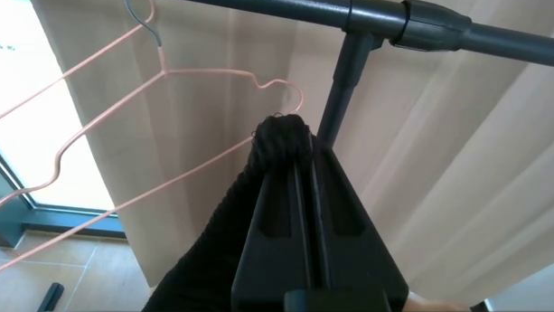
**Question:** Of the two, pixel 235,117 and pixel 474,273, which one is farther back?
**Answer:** The more distant is pixel 474,273.

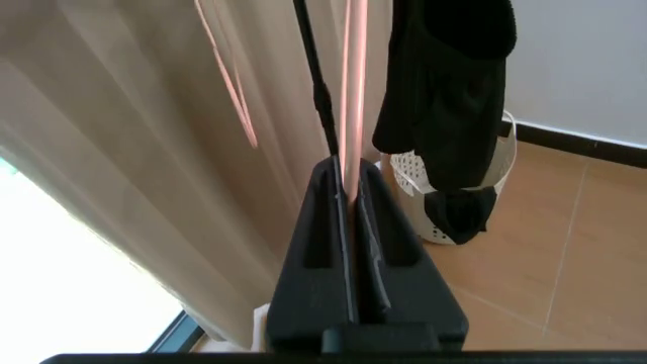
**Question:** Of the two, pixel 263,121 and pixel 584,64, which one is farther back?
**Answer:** The more distant is pixel 584,64.

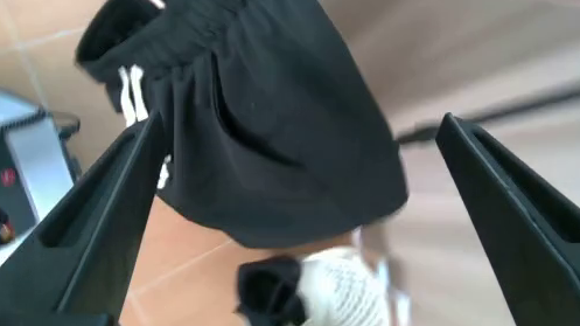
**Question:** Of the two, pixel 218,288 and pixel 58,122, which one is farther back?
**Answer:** The more distant is pixel 218,288.

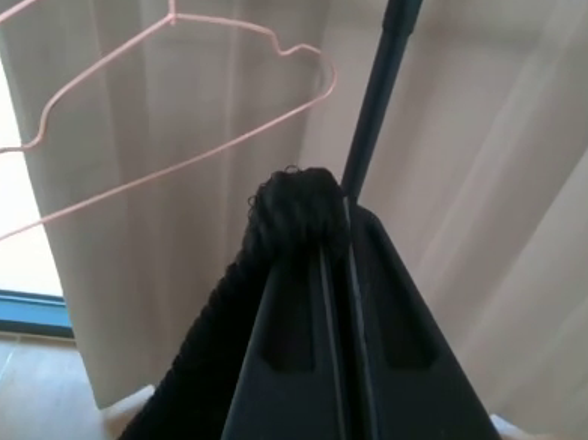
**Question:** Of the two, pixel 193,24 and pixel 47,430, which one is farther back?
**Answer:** The more distant is pixel 47,430.

